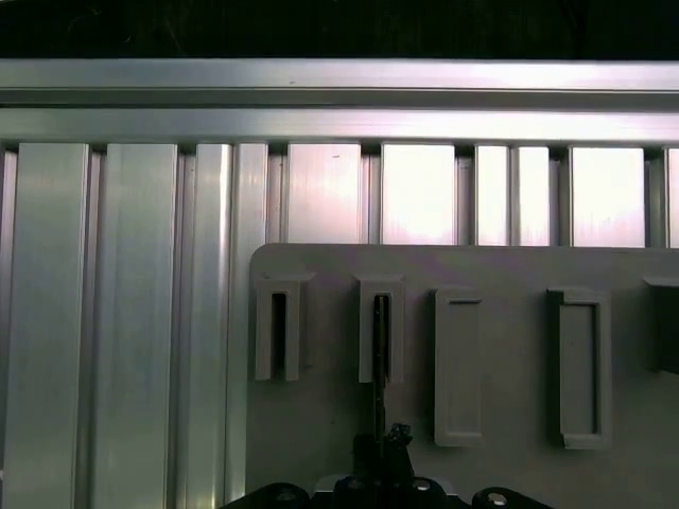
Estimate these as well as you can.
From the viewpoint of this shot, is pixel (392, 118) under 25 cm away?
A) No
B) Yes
B)
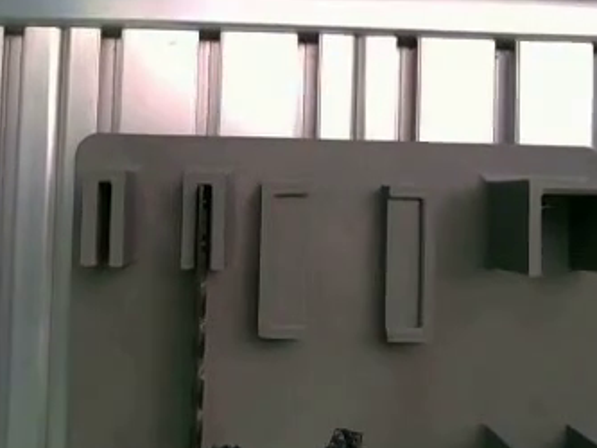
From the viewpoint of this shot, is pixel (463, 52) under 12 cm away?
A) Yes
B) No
B)
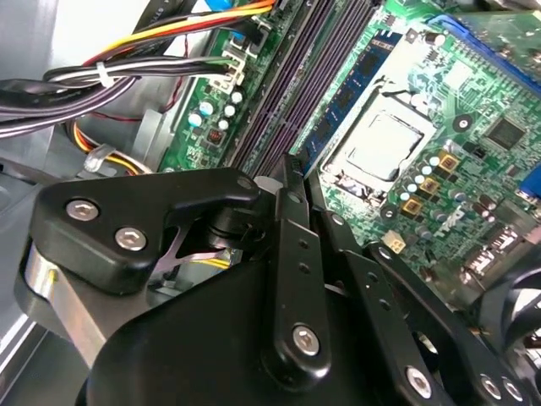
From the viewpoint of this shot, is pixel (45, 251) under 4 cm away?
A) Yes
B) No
B)
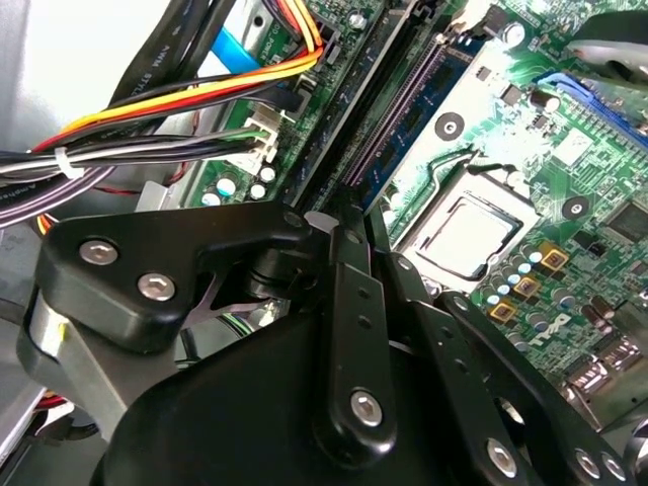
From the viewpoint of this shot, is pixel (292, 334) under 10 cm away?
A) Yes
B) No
A)
